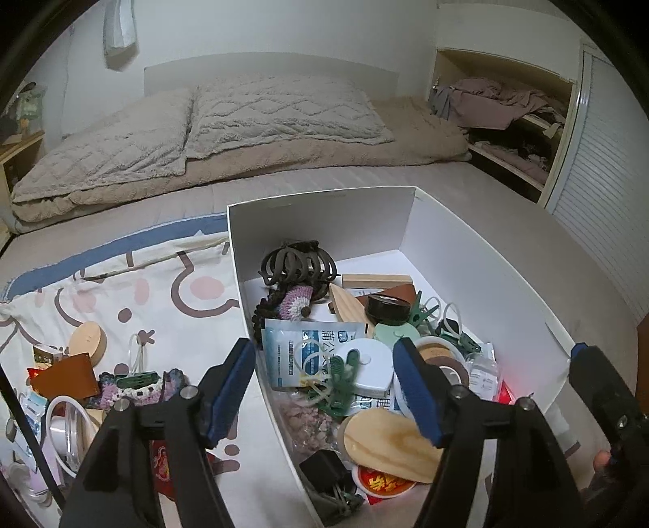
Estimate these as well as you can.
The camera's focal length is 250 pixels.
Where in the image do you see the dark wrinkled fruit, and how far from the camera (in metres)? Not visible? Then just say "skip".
skip
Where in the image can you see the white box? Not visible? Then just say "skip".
column 325, row 219
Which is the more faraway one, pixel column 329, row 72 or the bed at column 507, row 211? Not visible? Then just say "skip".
pixel column 329, row 72
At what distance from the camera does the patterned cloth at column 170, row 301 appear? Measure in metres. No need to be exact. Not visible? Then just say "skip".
0.28
